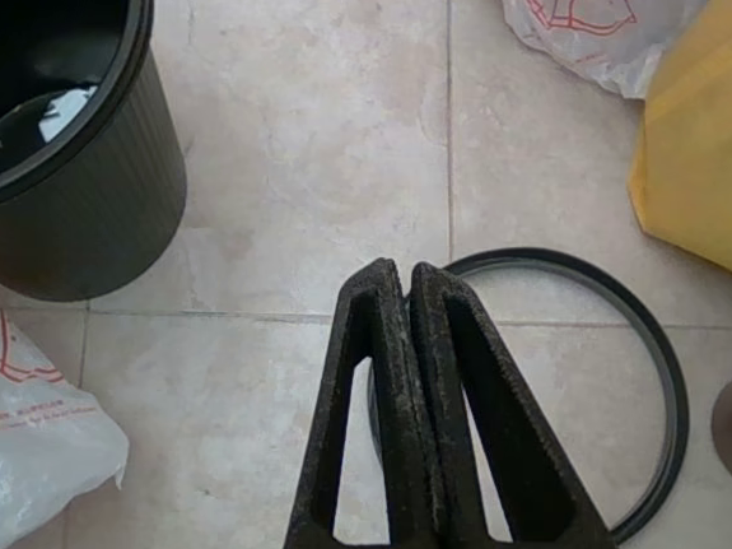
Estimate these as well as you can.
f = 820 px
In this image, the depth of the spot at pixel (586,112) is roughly 0.74 metres.
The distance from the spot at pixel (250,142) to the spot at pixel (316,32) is 0.12 metres.
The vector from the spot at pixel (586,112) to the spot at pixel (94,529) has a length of 0.55 metres.
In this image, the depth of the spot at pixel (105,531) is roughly 0.63 metres.
